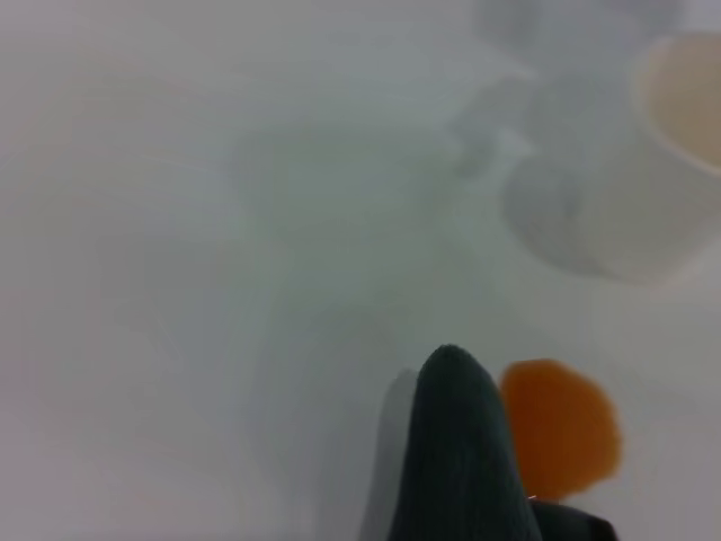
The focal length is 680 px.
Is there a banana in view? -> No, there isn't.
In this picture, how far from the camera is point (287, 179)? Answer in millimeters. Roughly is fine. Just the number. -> 301
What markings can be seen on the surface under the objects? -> It has no printed pattern, just soft, blurry grey shadows and faint patches.
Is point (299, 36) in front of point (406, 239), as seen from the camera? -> No
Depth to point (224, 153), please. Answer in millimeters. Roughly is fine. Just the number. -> 306
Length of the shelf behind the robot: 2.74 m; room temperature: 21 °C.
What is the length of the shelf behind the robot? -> 2.74 m
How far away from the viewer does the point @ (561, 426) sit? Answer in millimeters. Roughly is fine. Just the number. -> 253
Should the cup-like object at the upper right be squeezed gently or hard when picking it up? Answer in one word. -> Gently
